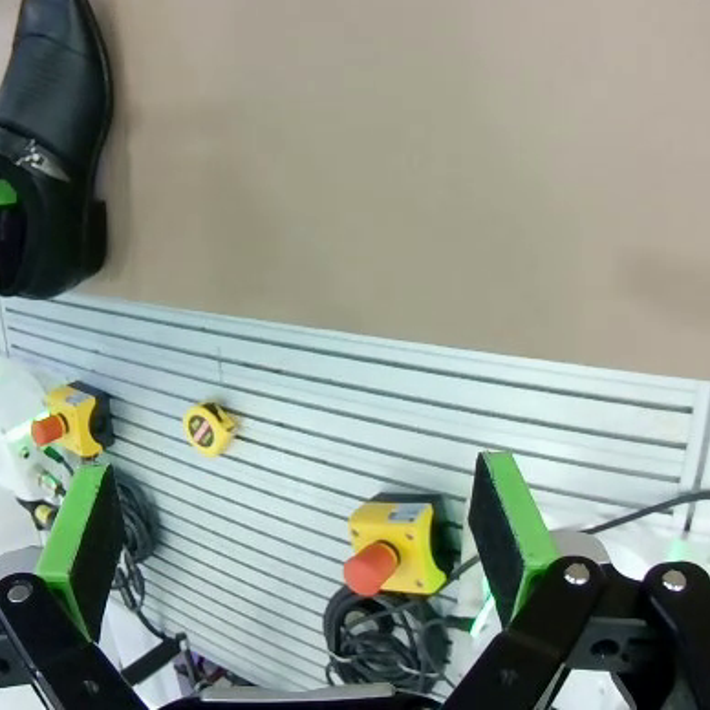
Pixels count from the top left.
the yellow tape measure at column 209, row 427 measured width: 6 cm
